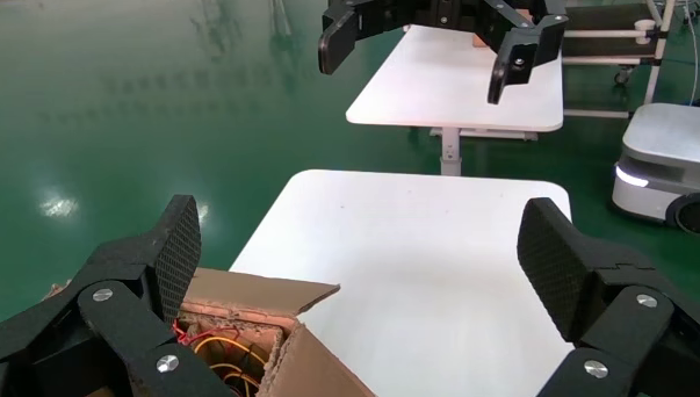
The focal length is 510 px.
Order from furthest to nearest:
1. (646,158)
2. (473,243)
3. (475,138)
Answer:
(475,138) → (646,158) → (473,243)

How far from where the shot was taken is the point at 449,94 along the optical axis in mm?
1497

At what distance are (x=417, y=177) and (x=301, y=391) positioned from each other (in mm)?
766

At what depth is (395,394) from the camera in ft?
2.245

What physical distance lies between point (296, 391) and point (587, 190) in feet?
6.508

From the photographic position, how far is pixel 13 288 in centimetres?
204.8

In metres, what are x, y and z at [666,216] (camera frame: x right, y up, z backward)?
(1.091, -0.061, -1.772)

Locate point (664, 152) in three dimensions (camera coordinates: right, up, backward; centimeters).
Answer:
(103.1, 15.2, -168.3)

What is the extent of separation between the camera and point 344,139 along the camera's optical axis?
2.824 m

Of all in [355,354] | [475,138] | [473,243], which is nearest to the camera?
[355,354]

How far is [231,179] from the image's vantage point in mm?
2593

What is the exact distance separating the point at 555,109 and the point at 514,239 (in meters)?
0.592

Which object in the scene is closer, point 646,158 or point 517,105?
point 517,105

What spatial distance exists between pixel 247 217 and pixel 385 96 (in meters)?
1.035

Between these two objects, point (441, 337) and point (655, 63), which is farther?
point (655, 63)

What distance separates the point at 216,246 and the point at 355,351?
1.502 meters

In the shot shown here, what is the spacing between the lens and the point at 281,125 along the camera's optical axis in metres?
3.062

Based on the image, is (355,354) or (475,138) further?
(475,138)

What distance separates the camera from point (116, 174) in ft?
9.028

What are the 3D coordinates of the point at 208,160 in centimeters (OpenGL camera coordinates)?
(-78.9, 21.0, -277.7)

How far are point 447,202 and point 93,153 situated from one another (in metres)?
2.649

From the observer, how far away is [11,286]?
2.060 m

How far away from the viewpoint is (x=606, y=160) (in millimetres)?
2248
